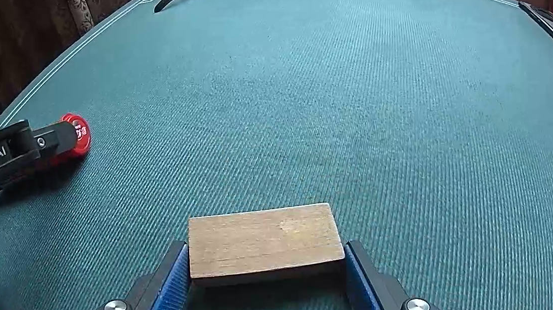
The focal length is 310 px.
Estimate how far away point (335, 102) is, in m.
0.19
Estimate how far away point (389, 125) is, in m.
0.17
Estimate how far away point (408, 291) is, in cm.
11.1
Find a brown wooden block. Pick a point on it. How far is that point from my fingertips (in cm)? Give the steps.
Where the fingertips would meet: pixel (271, 251), depth ≈ 12.9 cm
Brown wooden block: pixel (232, 248), depth ≈ 11.3 cm
Ahead = object depth - fingertip depth = 11.3 - 12.9 = -1.6 cm
Right of the fingertips ≈ -1.5 cm
Down from the fingertips ≈ -0.6 cm
Straight-line distance = √(ahead² + right² + down²) = √((-1.6)² + (-1.5)² + (-0.6)²) = 2.3 cm
